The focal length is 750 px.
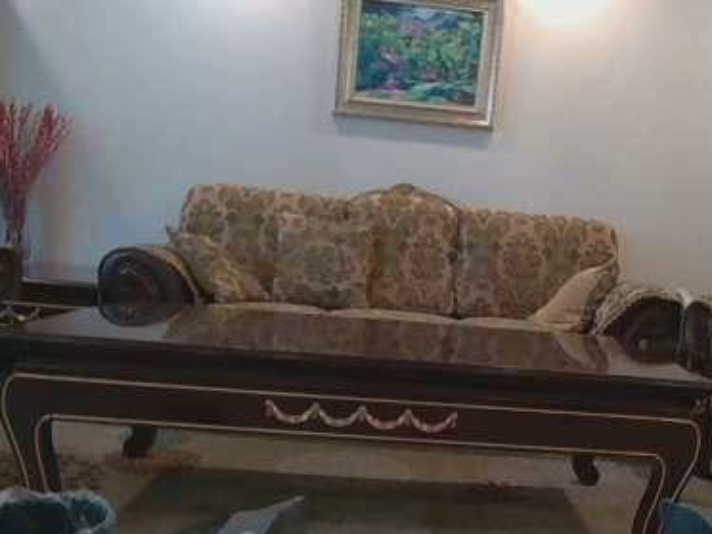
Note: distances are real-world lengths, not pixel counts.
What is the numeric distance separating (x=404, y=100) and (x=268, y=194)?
83.6cm

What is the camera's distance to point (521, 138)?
3781 mm

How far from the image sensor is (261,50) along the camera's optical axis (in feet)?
12.599

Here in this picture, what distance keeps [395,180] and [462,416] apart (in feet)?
7.259

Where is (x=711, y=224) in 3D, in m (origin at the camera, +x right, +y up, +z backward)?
(1.840, 0.226, -3.739)

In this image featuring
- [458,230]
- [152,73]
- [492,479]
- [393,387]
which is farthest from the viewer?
[152,73]

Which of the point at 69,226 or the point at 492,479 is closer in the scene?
the point at 492,479

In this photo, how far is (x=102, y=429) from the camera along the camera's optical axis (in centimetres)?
264.6

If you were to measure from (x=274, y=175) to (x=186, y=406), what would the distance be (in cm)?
220.4

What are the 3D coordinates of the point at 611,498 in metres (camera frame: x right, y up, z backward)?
(0.834, -0.757, -2.319)

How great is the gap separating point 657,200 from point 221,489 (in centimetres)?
265.8

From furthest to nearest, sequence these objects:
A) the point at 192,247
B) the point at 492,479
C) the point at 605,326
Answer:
1. the point at 192,247
2. the point at 605,326
3. the point at 492,479

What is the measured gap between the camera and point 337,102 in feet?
12.544

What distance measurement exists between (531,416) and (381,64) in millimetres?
2478

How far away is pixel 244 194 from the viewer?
3.603m

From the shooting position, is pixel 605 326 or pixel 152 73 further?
pixel 152 73

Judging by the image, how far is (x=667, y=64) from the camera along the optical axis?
372.3 centimetres

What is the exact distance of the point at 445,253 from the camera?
3.538m

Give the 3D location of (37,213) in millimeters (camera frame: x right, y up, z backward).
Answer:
(-1548, 251, -3920)

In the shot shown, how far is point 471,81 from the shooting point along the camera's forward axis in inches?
148.85

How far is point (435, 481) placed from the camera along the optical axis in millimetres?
2430

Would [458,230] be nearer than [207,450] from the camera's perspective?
No

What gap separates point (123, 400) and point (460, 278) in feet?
6.600
